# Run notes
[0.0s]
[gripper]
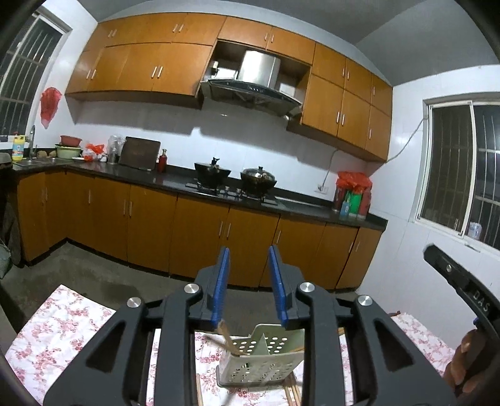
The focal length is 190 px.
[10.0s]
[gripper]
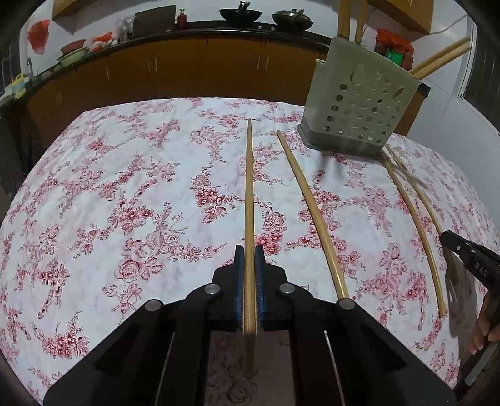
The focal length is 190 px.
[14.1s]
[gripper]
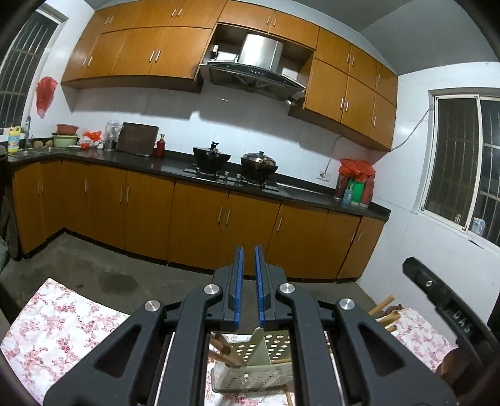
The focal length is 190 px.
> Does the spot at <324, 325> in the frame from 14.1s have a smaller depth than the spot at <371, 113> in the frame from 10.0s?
Yes
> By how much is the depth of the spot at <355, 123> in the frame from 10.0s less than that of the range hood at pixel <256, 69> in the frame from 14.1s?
3.2 feet
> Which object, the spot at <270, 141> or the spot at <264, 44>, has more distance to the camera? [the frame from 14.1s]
The spot at <270, 141>
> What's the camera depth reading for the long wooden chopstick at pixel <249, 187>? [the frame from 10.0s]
0.6 feet
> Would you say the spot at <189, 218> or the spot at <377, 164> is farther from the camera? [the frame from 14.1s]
The spot at <377, 164>
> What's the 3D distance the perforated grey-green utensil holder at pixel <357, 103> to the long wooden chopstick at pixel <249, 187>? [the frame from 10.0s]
0.5 feet
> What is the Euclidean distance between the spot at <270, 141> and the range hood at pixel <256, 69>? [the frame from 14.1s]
2.5 feet
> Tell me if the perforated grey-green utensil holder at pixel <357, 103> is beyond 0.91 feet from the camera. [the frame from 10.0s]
No
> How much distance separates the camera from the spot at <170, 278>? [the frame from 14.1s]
4.2 feet
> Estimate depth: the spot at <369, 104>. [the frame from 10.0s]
0.6 feet
